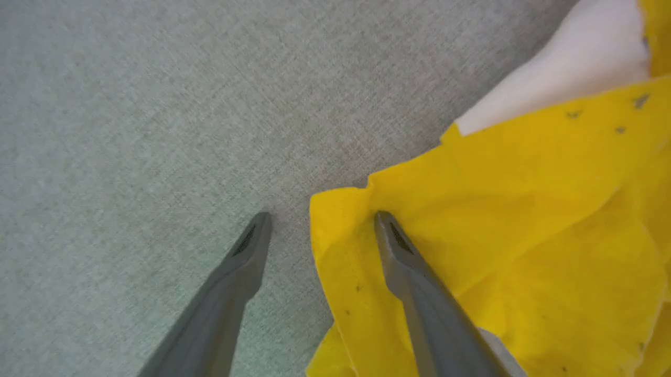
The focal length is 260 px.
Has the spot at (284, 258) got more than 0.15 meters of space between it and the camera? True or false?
False

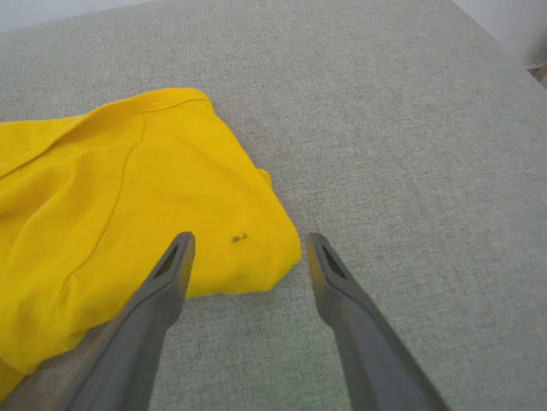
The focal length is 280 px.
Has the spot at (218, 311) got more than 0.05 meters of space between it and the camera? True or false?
True

